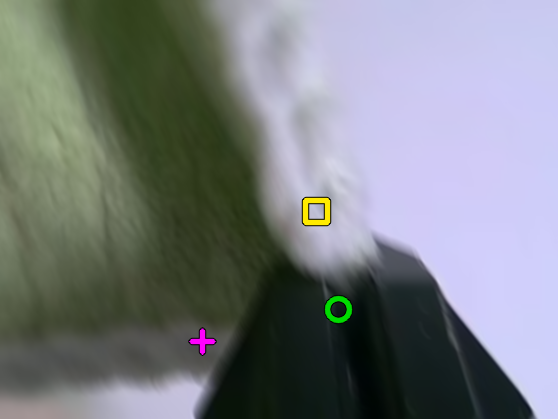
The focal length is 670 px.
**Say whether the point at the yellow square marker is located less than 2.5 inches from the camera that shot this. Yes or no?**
No

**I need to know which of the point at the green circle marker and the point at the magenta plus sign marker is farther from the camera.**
The point at the magenta plus sign marker

